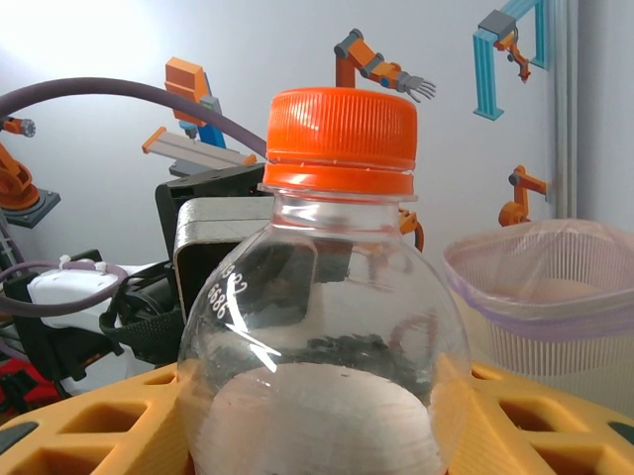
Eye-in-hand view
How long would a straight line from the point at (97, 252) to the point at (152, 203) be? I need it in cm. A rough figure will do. around 25 centimeters
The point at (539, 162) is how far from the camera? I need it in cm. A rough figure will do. around 77 centimeters
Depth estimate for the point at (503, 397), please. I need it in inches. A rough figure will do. around 3 inches
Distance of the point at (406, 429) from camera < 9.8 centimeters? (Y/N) Y
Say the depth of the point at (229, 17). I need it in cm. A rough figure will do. around 61 centimeters
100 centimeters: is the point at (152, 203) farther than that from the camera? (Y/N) N
